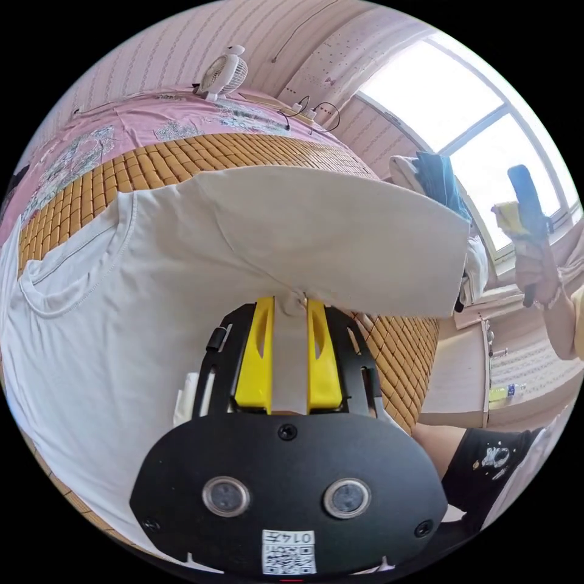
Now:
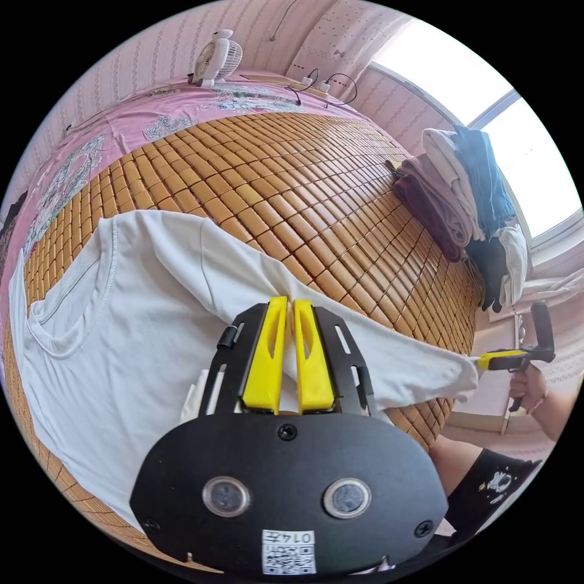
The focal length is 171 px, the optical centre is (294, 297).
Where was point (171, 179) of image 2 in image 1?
[184, 176]
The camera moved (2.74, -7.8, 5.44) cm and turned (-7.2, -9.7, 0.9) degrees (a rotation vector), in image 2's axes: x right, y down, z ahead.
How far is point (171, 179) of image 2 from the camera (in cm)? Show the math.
Same point in image 1: (184, 176)
Lens distortion: too large to triangulate
Depth by eye ≈ 22.5 cm
